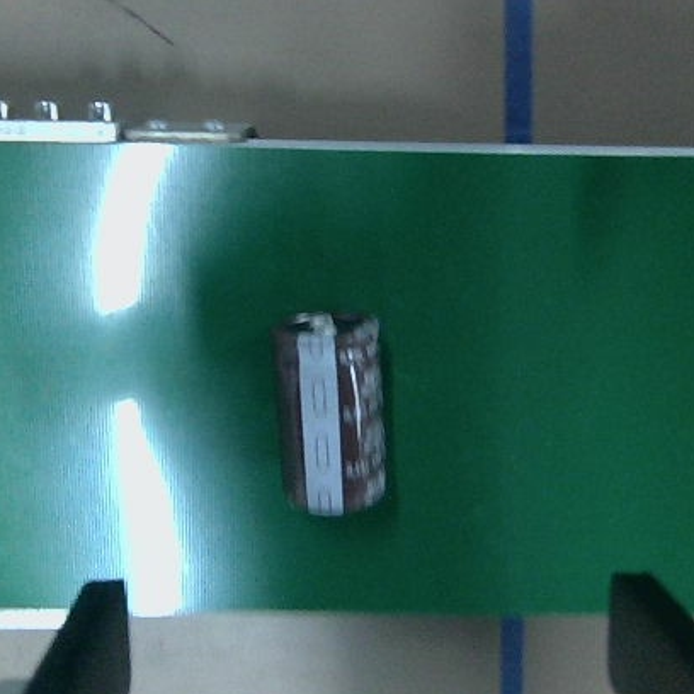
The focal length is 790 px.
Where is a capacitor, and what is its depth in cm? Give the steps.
Position in the image: (327, 352)
Endpoints: (325, 314), (336, 514)
Span in the image = √((336 - 325)² + (514 - 314)²) = 200 px
Physical span ≈ 6.0 cm
Distance from the camera = focal length × physical span / span in the image = 790 × 6.0 / 200 = 23.7 cm
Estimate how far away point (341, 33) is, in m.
0.274
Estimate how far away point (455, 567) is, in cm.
24.4
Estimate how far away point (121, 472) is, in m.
0.236
